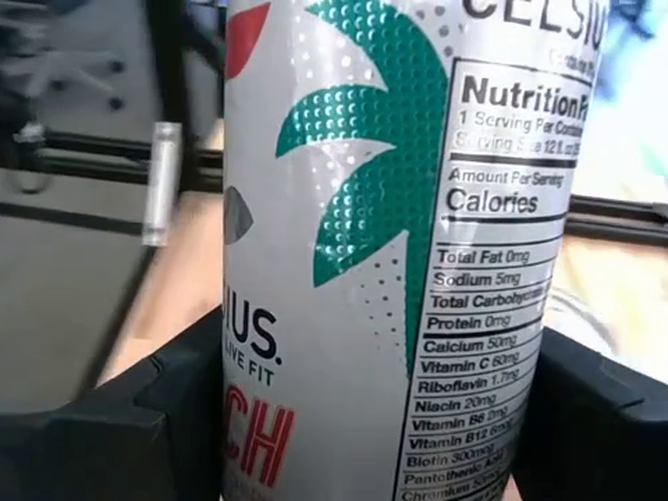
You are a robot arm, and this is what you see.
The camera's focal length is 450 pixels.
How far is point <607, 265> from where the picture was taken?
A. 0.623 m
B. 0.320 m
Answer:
A.
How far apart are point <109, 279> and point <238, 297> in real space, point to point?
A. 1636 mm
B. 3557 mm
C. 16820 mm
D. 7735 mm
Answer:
A.
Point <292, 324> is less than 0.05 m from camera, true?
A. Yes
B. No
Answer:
B.
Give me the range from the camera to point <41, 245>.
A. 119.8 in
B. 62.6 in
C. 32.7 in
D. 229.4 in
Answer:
B.
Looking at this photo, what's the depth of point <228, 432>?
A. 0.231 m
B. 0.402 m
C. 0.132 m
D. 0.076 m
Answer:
D.
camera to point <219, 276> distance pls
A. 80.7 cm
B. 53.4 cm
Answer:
B.
